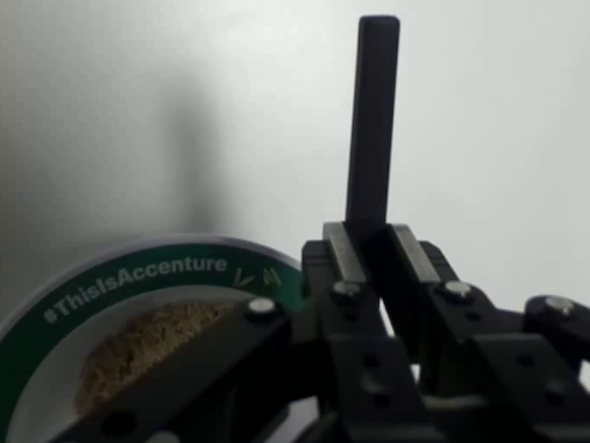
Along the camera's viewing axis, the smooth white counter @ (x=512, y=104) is 13 inches out.
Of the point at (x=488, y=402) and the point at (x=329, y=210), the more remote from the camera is the point at (x=329, y=210).
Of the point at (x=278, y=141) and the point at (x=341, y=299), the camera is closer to the point at (x=341, y=299).
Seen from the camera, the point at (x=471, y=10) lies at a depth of 12 inches.
